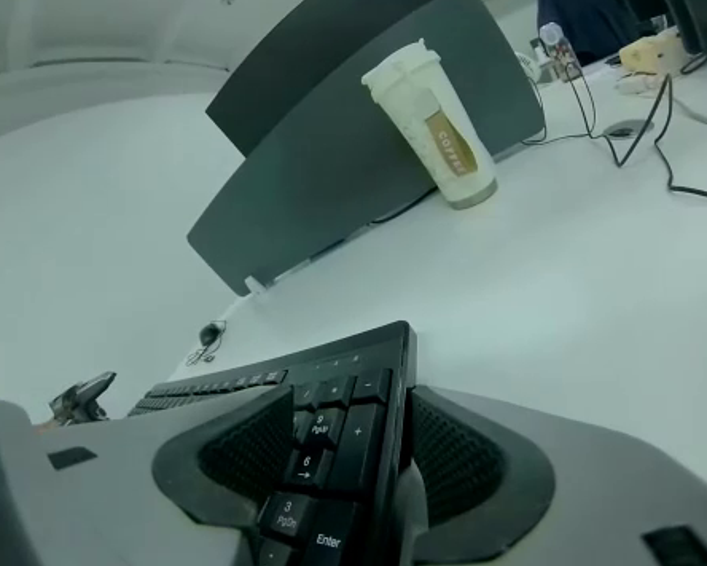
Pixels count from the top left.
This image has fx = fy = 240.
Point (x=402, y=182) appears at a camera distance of 38.1 cm.
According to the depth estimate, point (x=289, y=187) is 42.9 cm from the camera.
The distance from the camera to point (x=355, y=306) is 26.2 cm.
